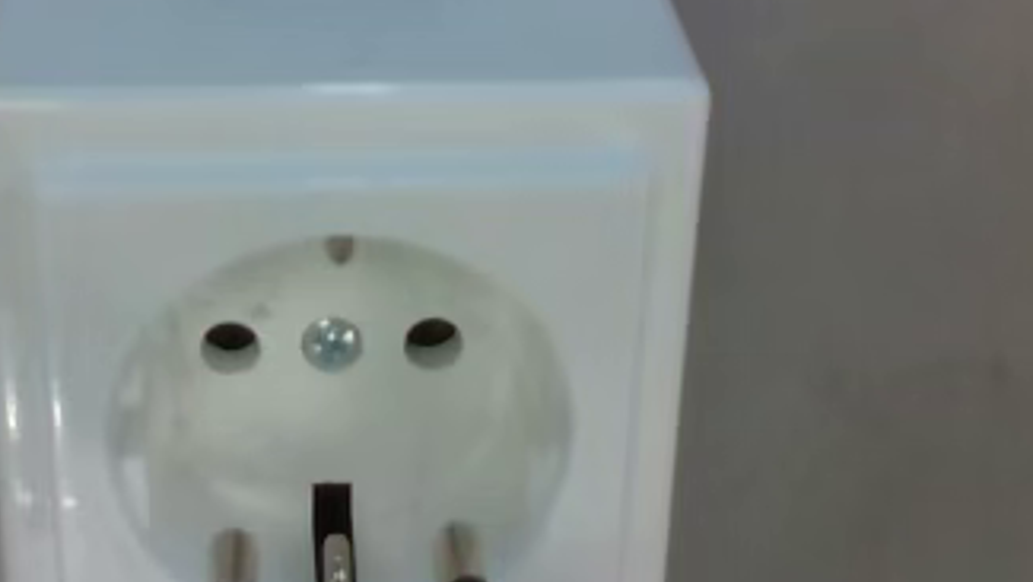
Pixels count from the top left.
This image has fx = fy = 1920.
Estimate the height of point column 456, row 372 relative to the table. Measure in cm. about 3.4 centimeters
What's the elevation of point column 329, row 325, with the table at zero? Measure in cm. about 3.4 centimeters
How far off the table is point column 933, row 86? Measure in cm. about 0.0 centimeters
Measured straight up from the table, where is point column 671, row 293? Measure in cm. about 4.8 centimeters
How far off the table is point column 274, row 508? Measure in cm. about 3.7 centimeters
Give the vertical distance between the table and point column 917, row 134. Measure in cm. about 0.0 centimeters
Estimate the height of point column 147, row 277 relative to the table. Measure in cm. about 5.0 centimeters
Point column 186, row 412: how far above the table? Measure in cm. about 3.7 centimeters
